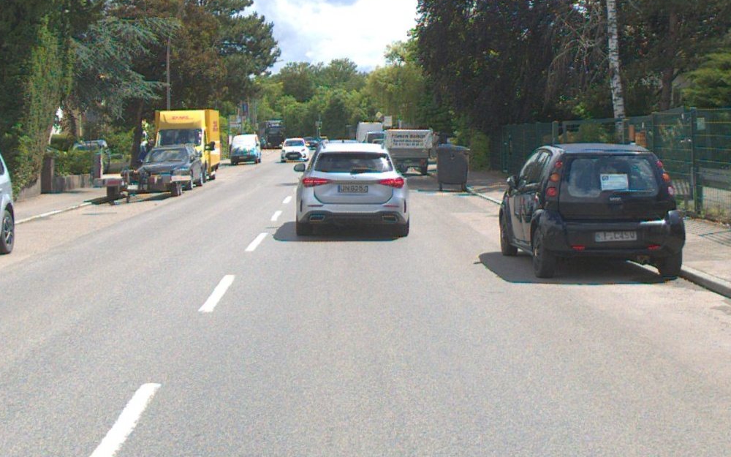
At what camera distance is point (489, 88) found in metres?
41.8

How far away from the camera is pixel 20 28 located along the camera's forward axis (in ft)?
102

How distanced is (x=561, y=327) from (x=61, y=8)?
2437cm

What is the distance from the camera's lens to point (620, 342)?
907 centimetres

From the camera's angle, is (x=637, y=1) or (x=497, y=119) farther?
(x=497, y=119)

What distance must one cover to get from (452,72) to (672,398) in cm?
3715

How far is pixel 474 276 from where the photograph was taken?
13.4 meters

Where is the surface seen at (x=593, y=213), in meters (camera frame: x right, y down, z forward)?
(2.55, -0.16, 13.17)

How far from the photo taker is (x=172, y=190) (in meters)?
34.2

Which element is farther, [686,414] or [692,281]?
[692,281]

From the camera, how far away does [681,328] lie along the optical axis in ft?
31.9

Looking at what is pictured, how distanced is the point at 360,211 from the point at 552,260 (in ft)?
15.8

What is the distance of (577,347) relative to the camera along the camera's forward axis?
8838mm

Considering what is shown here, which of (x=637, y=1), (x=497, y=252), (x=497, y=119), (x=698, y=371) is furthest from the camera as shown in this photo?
(x=497, y=119)

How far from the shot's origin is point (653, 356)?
27.9 feet

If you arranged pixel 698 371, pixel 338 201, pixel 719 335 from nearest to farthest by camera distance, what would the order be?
pixel 698 371 < pixel 719 335 < pixel 338 201

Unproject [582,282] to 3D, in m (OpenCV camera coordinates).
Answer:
(2.34, 0.55, 12.79)

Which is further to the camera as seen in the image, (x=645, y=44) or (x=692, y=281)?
(x=645, y=44)

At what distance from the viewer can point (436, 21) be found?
4231 cm

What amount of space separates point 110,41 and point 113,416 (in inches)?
1278

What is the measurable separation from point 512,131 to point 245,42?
36.4m

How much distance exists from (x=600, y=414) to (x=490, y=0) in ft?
112

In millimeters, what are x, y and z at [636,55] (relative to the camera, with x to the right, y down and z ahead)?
(9280, -5639, 40145)
